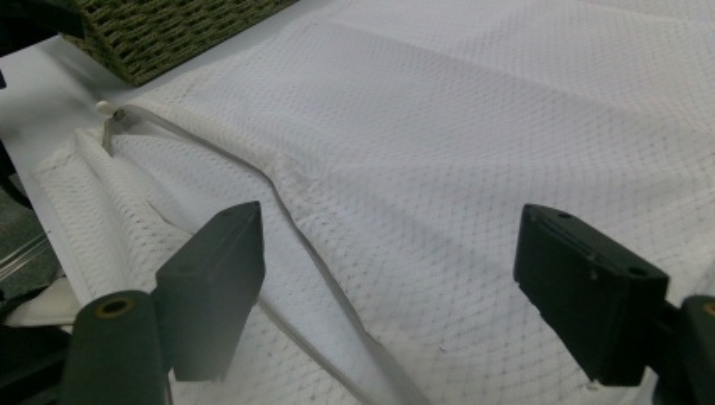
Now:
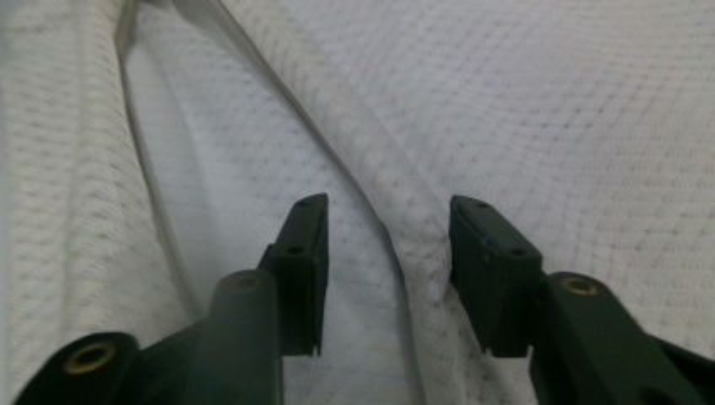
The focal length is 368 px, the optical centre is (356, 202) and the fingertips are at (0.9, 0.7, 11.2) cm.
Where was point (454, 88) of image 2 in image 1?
[286, 116]
